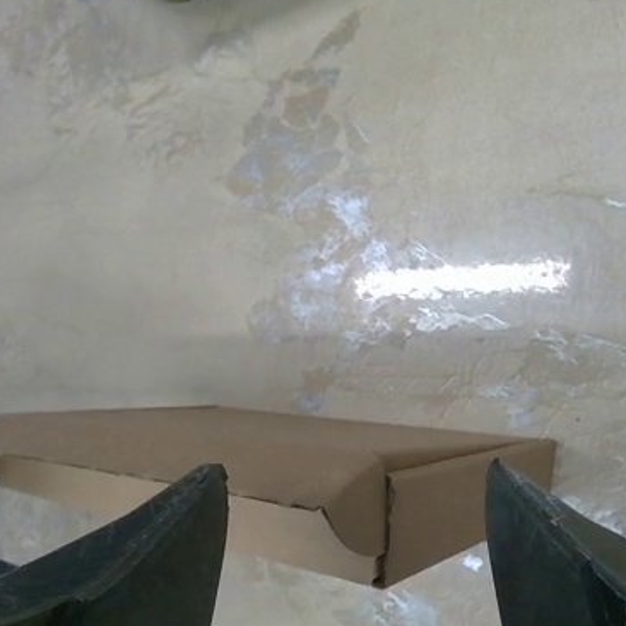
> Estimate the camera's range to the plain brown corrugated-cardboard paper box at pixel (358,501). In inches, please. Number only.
6.6
